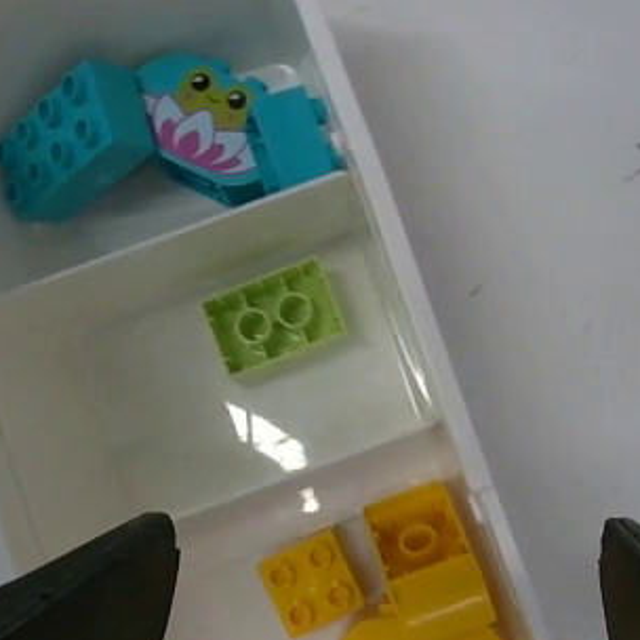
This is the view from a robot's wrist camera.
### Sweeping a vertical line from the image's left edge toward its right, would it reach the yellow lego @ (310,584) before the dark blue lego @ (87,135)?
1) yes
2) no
2)

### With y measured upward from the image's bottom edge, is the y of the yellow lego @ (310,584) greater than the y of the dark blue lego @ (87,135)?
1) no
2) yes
1)

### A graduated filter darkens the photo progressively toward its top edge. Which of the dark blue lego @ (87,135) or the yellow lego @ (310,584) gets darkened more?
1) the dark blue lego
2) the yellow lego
1)

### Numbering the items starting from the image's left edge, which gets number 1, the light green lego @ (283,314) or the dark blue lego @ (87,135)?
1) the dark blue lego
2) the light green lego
1)

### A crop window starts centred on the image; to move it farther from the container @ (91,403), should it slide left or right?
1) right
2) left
1)

